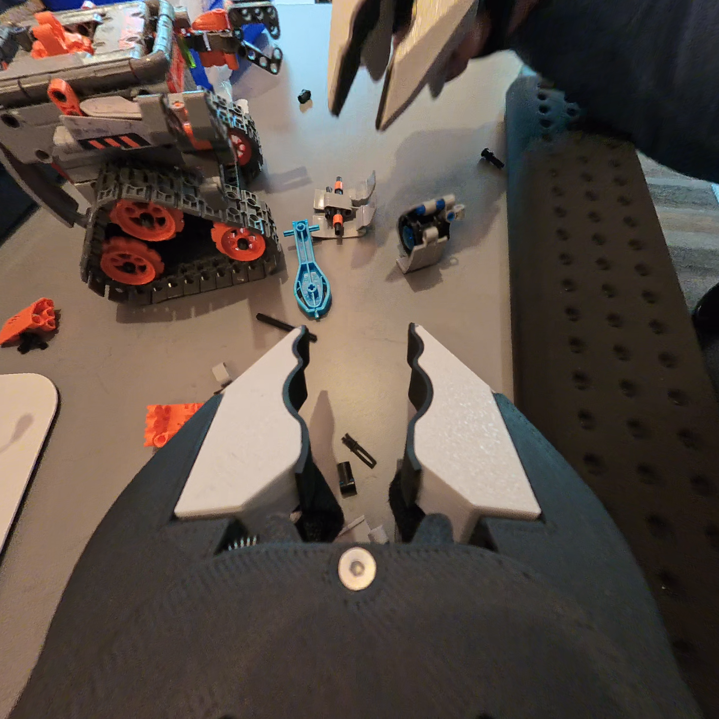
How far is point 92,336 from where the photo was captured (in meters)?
0.216

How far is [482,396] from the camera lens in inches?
3.56

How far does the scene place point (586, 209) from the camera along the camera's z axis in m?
0.214

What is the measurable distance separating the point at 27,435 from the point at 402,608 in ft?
0.822

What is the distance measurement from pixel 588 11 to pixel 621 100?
0.210ft

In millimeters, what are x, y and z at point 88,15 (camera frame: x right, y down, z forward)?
(-151, -191, 168)

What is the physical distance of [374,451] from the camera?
0.173m

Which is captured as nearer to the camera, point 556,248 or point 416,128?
point 556,248

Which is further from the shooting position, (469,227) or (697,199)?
(697,199)

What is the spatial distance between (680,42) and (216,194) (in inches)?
11.78

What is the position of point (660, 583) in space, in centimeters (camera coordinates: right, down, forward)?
(12.4, 9.2, 12.4)

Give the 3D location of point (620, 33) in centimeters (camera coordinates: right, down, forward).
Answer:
(16.9, -21.2, 19.6)

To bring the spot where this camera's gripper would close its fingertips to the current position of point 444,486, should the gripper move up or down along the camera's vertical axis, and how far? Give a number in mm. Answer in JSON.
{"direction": "down", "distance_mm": 43}

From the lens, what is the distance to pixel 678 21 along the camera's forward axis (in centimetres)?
18.5

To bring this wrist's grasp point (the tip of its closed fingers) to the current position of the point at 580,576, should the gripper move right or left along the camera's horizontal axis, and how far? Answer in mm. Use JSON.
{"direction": "right", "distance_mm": 38}

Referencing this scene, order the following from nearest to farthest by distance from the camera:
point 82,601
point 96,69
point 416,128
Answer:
point 82,601, point 96,69, point 416,128

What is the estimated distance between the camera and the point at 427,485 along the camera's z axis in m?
0.068

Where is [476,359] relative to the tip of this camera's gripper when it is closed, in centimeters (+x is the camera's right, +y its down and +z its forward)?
(7.5, 1.6, 4.2)

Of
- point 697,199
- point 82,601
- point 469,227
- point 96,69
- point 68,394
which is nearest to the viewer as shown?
point 82,601

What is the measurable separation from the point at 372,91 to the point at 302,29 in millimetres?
194

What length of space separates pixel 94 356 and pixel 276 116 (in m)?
0.298

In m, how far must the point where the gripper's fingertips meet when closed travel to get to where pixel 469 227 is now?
0.155

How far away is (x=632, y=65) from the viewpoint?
0.672 feet

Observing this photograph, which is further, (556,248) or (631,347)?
(556,248)

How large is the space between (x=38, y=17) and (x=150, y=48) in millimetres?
55

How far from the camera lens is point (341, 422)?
181 mm

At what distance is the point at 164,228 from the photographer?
0.636ft
